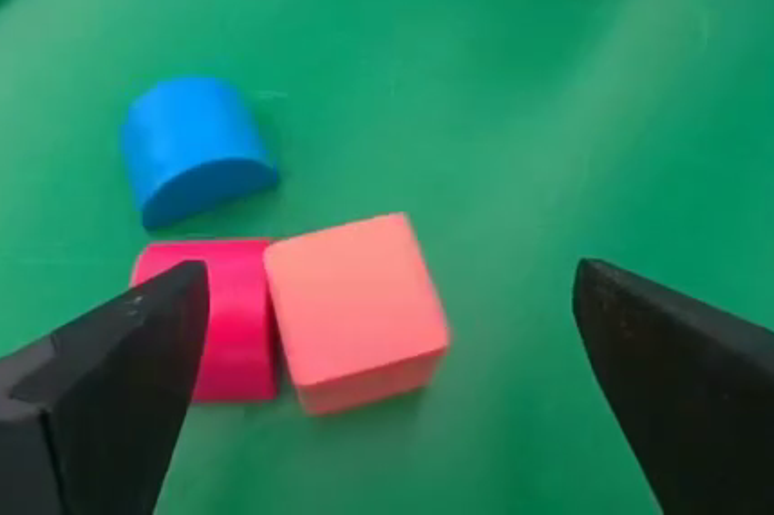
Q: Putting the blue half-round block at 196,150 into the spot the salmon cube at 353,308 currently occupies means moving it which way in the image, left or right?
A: Right
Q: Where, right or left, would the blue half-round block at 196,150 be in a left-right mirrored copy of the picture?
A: Right
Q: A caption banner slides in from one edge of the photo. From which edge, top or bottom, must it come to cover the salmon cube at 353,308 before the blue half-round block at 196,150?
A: Bottom
